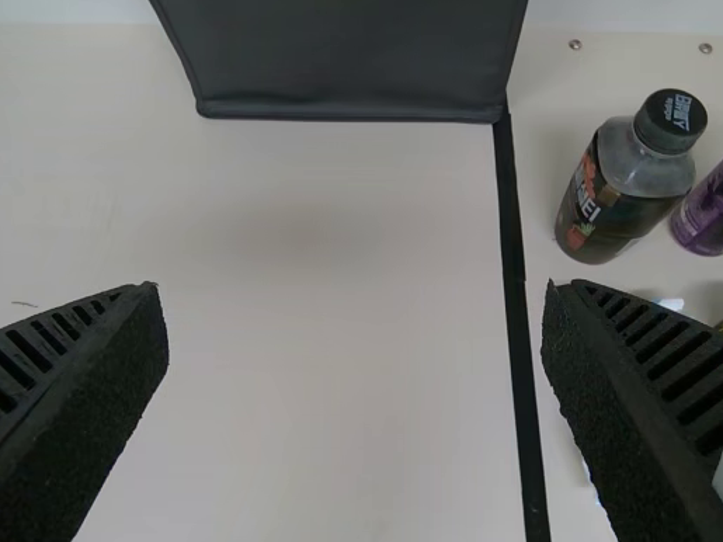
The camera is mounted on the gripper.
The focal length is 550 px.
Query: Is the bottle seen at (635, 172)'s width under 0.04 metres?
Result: no
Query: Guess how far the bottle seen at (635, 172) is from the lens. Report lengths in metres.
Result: The bottle seen at (635, 172) sits about 0.371 metres away.
